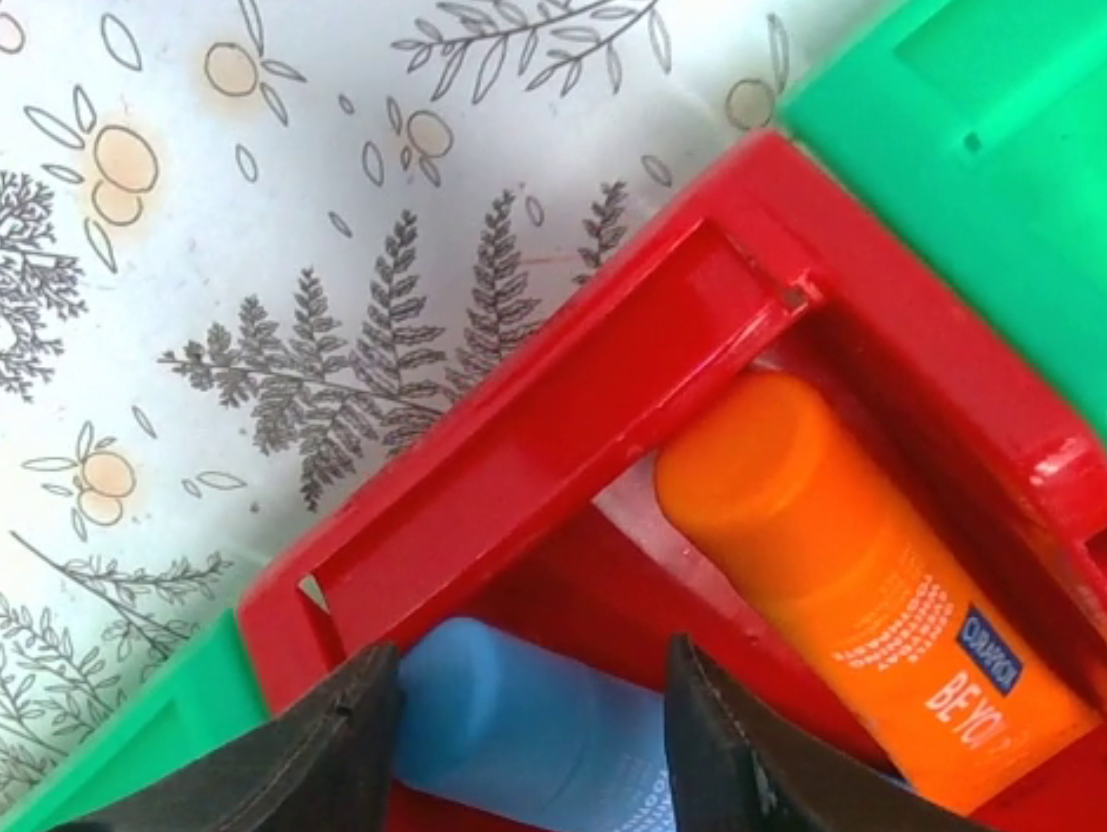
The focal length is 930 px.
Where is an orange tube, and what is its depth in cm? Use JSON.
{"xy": [766, 484], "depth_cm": 13.3}
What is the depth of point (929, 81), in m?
0.122
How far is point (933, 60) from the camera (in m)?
0.121
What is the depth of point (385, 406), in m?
0.181
